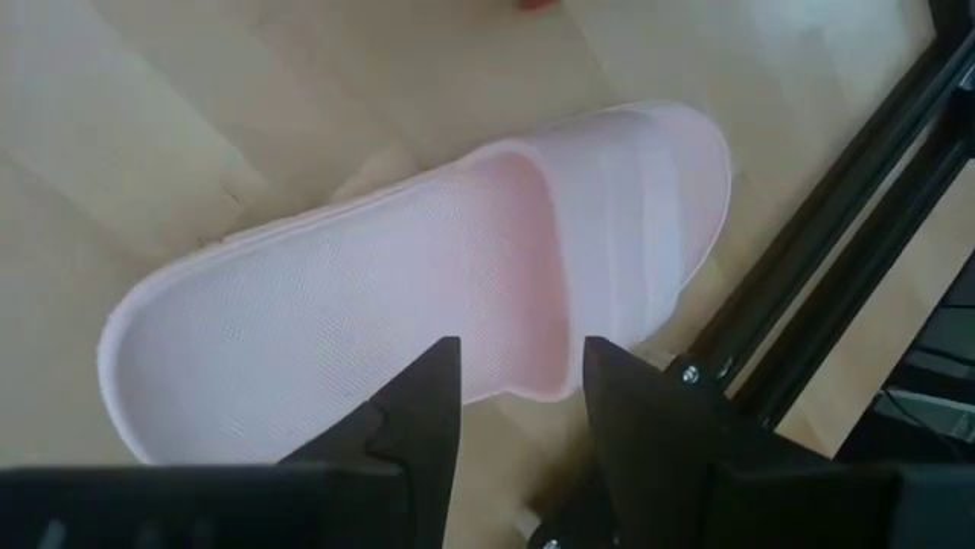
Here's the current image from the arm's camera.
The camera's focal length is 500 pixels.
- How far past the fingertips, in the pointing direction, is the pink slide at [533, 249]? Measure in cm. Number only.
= 8.3
